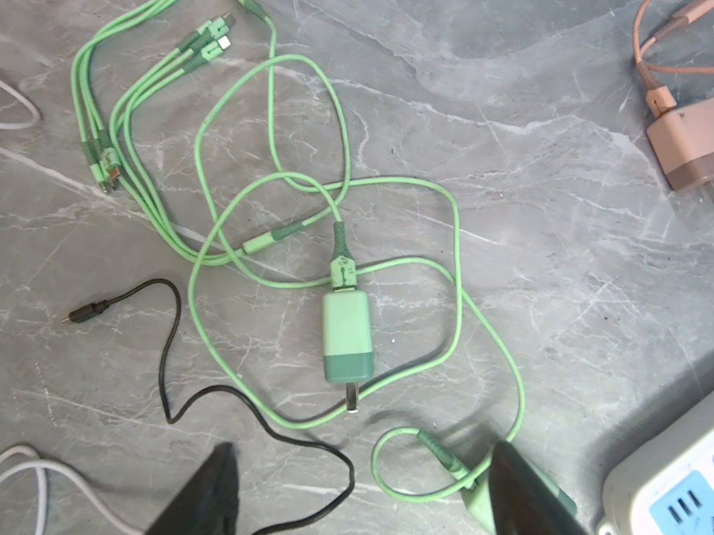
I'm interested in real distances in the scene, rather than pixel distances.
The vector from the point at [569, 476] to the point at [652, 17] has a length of 29.8 centimeters.
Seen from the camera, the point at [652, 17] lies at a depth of 27.7 centimeters.
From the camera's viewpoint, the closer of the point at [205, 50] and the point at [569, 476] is the point at [569, 476].
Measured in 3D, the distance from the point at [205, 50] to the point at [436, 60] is 16.8 centimeters.
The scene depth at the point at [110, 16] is 30.8 centimeters.
